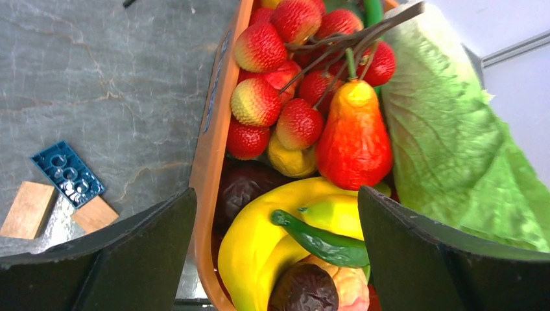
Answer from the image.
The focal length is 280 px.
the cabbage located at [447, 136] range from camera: 0.183 metres
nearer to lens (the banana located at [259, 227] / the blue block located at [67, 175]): The banana
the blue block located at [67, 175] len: 0.065 metres
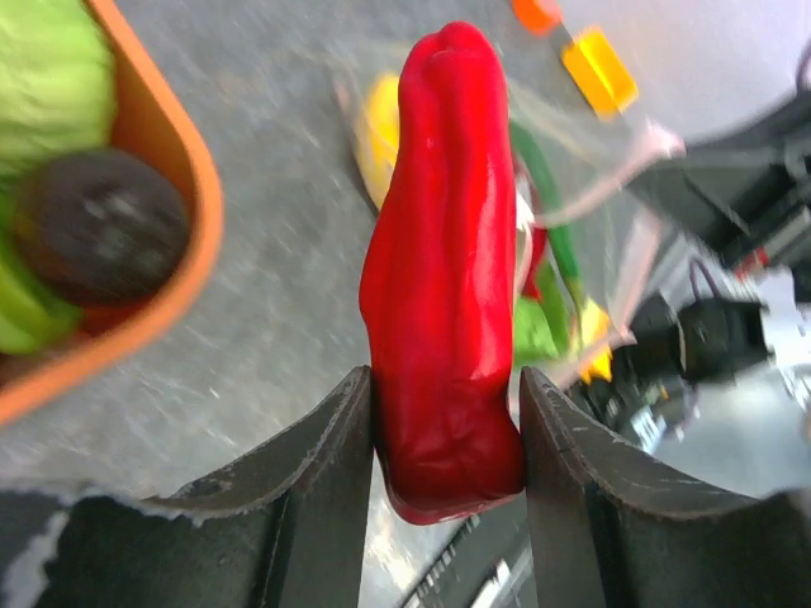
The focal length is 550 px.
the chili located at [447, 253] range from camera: 0.138 metres
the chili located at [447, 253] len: 0.135 metres
